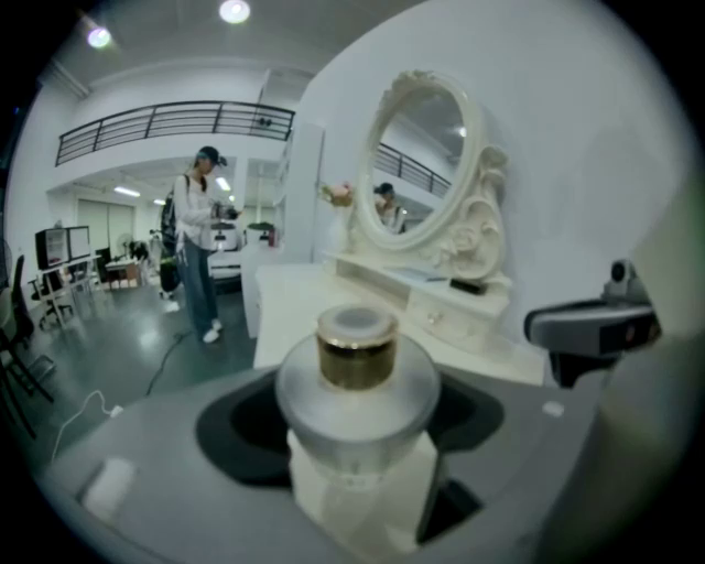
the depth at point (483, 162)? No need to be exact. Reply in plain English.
Looking through the camera, point (483, 162) is about 26 centimetres away.
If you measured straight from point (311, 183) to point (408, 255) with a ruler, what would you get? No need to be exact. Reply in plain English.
Between point (311, 183) and point (408, 255), the distance is 116 centimetres.
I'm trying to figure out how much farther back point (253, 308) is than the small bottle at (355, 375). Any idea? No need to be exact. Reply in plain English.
The extra depth of point (253, 308) over the small bottle at (355, 375) is 122 centimetres.
